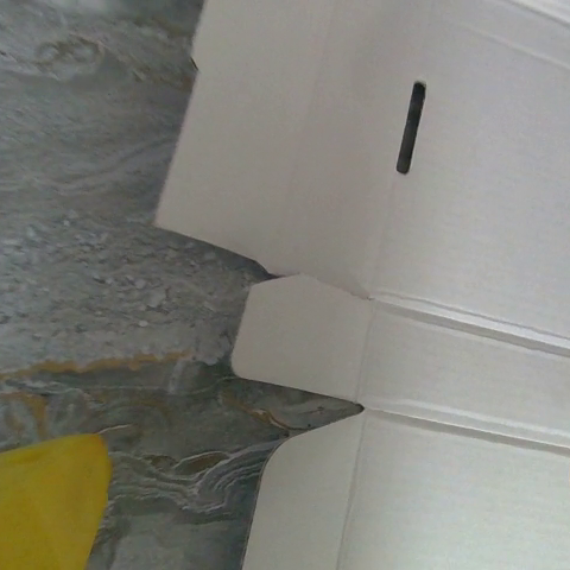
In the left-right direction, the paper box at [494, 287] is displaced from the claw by 6.3 centimetres right.
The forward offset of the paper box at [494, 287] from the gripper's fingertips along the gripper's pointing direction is 10.1 centimetres.
